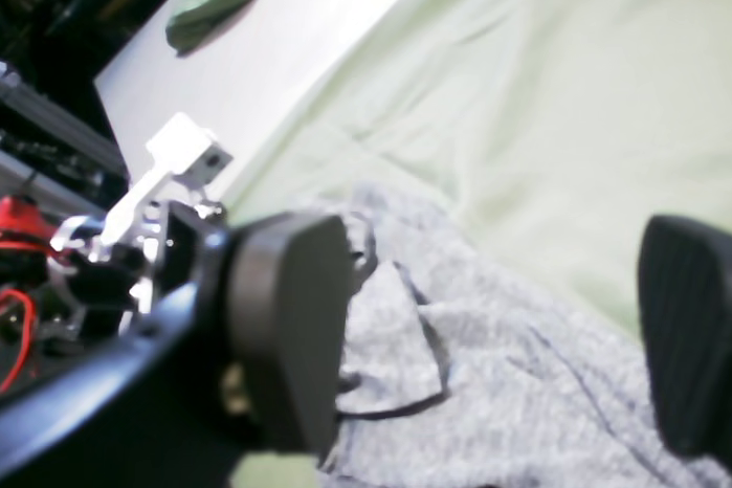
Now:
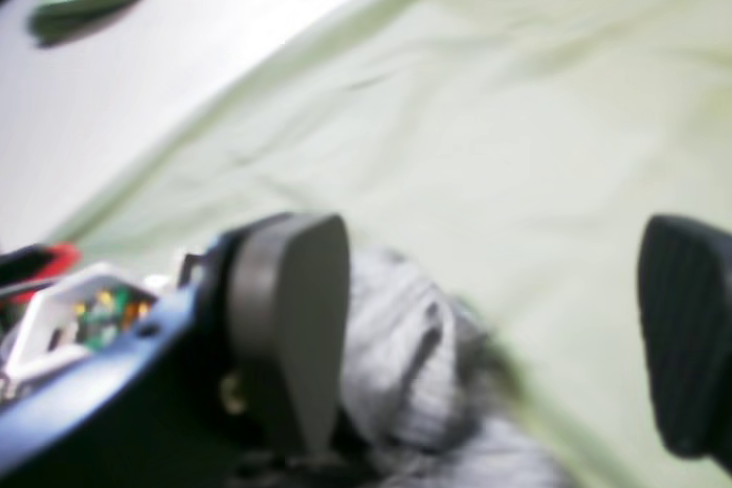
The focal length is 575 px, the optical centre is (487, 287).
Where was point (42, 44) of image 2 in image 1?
[180, 53]
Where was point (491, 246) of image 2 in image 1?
[642, 196]
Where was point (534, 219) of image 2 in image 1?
[694, 158]
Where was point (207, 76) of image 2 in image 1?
[323, 54]
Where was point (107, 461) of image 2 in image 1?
on the gripper
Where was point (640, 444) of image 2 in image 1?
out of view
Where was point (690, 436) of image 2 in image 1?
on the gripper
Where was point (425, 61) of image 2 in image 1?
out of view
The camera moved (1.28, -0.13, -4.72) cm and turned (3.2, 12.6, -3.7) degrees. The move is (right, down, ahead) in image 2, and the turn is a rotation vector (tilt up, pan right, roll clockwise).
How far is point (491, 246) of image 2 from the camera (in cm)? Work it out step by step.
Match in image 1: (642, 196)
Lens distortion: small
With the camera's turn undone = (642, 196) rotated by (-3.2, -12.6, 3.7) degrees = (516, 237)
Parallax in x = 516 - 491 = 25 px
Pixels from centre = 516 - 487 = 29 px
Depth = (focal length * move right - pixels from centre * move ahead) / parallax = (575 * 1.28 - 29 * (-4.72)) / 25 = (736 - (-136.88)) / 25 = 872.88 / 25 = 34.9 cm
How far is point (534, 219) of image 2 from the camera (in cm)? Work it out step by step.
Match in image 1: (694, 158)
Lens distortion: small
With the camera's turn undone = (694, 158) rotated by (-3.2, -12.6, 3.7) degrees = (565, 206)
Parallax in x = 565 - 534 = 31 px
Pixels from centre = 565 - 487 = 78 px
Depth = (focal length * move right - pixels from centre * move ahead) / parallax = (575 * 1.28 - 78 * (-4.72)) / 31 = (736 - (-368.16)) / 31 = 1104.16 / 31 = 35.6 cm
